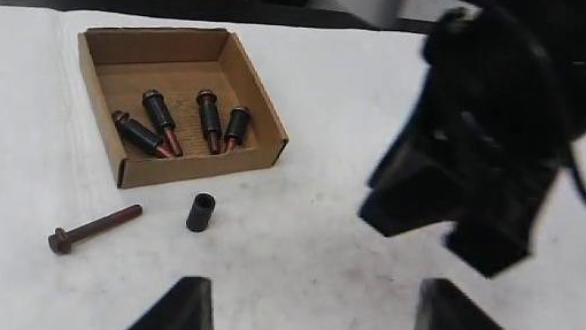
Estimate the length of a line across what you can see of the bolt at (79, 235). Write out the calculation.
Real size ≈ 6.7 cm
Edges: (50, 244), (134, 219)
Size in the image = √((134 - 50)² + (244 - 219)²) = 88 px
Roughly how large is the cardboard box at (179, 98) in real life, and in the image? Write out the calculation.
Real size ≈ 15.8 cm
Edges: (94, 110), (262, 87)
Size in the image = √((262 - 94)² + (110 - 87)²) = 170 px
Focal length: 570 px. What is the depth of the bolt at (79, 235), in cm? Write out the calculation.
Depth = focal length · real size / size in the image = 570 · 6.7 / 88 = 43.4 cm
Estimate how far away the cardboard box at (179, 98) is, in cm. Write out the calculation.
Depth = focal length · real size / size in the image = 570 · 15.8 / 170 = 53.0 cm
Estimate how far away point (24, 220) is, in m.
0.433
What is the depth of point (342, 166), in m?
0.588
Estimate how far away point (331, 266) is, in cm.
50.5
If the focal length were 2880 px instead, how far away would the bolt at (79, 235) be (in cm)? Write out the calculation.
Depth = focal length · real size / size in the image = 2880 · 6.7 / 88 = 219.3 cm
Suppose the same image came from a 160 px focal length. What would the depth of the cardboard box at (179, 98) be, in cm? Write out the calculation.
Depth = focal length · real size / size in the image = 160 · 15.8 / 170 = 14.9 cm
